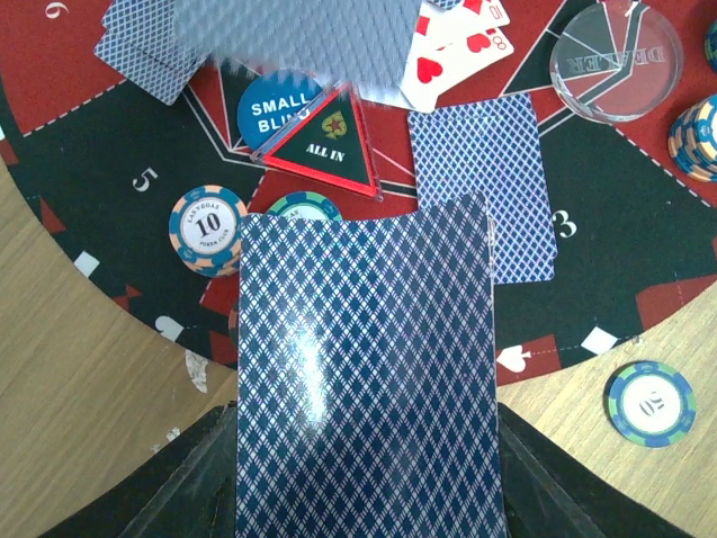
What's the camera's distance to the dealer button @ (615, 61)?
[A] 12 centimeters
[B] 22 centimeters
[B] 22 centimeters
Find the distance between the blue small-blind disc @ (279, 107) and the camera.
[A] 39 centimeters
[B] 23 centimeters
[B] 23 centimeters
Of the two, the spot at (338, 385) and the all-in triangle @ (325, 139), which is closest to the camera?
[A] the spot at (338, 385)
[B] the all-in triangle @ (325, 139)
[A] the spot at (338, 385)
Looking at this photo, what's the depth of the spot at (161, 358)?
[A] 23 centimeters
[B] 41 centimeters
[A] 23 centimeters
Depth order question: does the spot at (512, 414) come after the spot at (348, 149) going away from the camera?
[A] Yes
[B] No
[B] No
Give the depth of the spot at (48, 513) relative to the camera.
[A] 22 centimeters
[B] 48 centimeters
[A] 22 centimeters
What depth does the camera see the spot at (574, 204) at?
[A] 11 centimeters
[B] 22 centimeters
[B] 22 centimeters
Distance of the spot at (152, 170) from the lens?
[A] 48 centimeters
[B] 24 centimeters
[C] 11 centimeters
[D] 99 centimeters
[B] 24 centimeters
